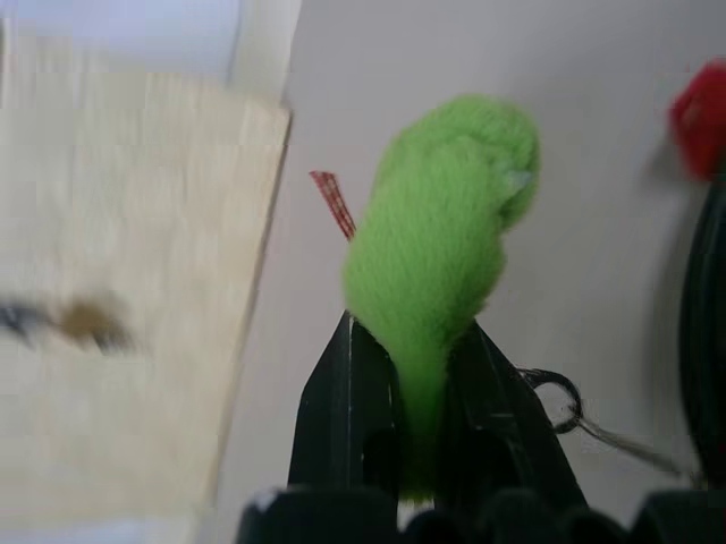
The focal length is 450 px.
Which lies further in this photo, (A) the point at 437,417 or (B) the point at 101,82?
(B) the point at 101,82

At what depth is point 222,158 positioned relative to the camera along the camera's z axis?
1.017 ft

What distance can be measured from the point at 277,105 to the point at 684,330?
28.9 cm

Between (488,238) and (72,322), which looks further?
(72,322)

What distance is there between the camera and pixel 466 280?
6.5 centimetres

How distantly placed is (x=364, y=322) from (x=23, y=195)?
0.284 m

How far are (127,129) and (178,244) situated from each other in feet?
0.261

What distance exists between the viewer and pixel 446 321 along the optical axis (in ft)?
0.217

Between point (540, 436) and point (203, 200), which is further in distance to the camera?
point (203, 200)

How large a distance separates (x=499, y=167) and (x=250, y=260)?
287 mm

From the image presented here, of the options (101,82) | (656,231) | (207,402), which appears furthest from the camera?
(207,402)

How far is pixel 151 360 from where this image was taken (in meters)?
0.320

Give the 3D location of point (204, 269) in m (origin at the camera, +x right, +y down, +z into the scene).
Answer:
(-0.113, -0.004, 0.321)

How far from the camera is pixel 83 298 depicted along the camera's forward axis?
289 mm

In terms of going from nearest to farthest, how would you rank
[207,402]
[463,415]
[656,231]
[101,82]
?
[463,415], [656,231], [101,82], [207,402]

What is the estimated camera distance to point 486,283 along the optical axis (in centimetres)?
6.7

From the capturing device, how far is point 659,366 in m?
0.108

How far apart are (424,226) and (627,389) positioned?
86mm

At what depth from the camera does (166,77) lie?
0.928ft

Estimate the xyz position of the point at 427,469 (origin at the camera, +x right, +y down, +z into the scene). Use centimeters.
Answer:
(1.0, 3.0, 6.8)

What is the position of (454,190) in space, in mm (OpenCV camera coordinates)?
(13, -12, 64)

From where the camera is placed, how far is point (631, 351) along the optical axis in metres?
0.115

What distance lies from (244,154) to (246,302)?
109mm
